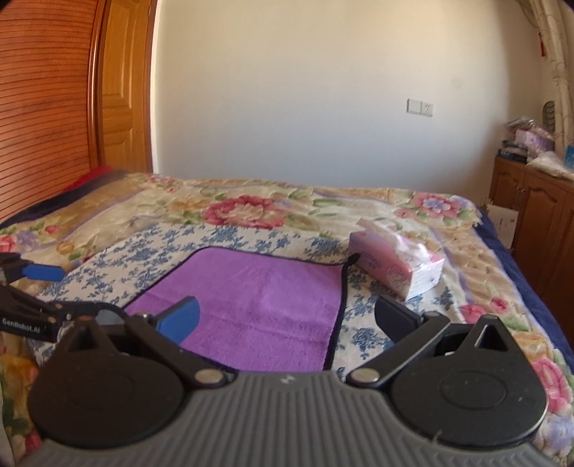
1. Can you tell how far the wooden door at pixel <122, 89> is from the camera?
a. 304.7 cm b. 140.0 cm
b
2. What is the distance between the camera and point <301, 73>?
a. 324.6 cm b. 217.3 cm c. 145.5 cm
c
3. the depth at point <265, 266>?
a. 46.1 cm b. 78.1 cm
a
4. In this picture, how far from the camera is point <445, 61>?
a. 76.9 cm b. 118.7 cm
b
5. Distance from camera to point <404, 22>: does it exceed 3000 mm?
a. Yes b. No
b
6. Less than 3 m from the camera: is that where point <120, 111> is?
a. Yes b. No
a
